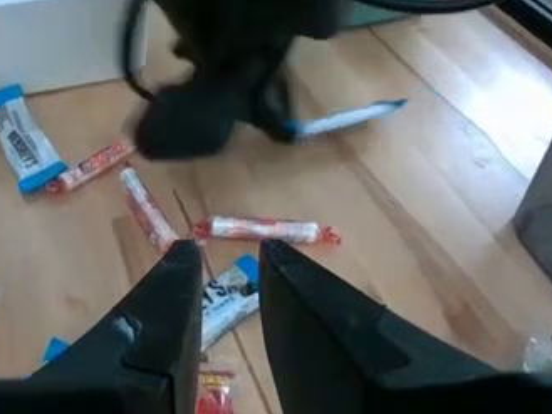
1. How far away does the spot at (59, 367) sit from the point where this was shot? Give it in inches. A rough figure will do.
2 inches.
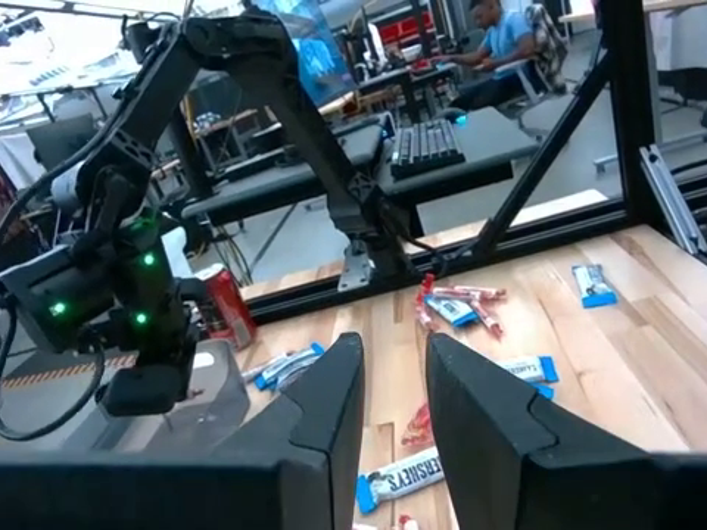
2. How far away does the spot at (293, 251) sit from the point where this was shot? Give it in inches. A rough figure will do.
145 inches.
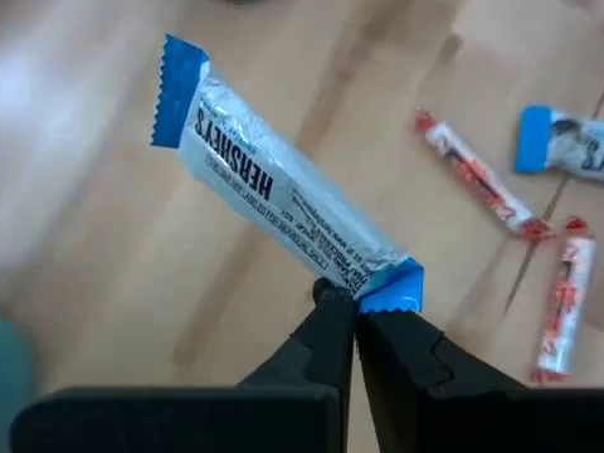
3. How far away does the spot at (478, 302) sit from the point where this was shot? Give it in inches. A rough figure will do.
7 inches.
